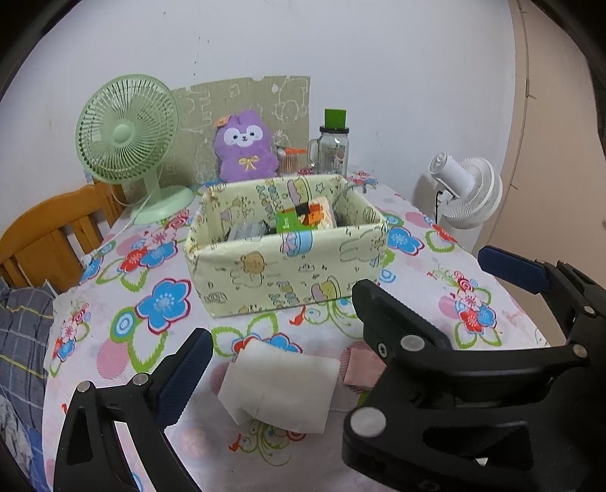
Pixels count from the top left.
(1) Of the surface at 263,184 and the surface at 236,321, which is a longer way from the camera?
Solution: The surface at 263,184 is more distant.
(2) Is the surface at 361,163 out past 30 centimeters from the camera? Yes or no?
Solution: Yes
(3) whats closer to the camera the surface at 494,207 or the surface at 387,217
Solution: It looks like the surface at 387,217 is nearer.
